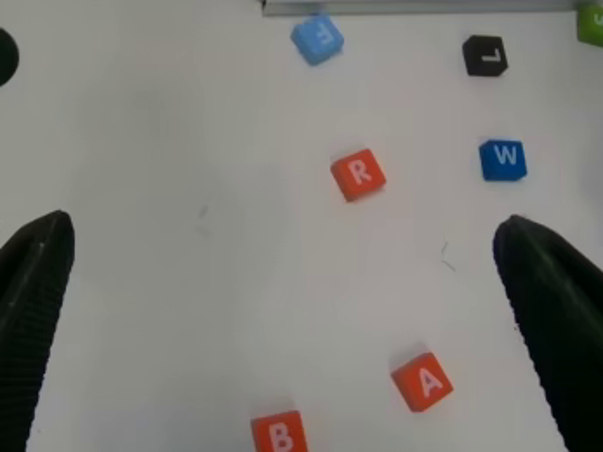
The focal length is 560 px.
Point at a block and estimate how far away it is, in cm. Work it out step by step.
Position in the image: (278, 430)
Opposite edges: (256, 444), (304, 434)
Span in pixels = √((304 - 256)² + (444 - 434)²) = 49 px
Actual span ≈ 3.1 cm
Depth = focal length · actual span / span in pixels = 560 · 3.1 / 49 = 35.4 cm
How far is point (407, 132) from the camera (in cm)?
44.6
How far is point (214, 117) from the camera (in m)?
0.416
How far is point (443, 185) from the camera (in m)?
0.439
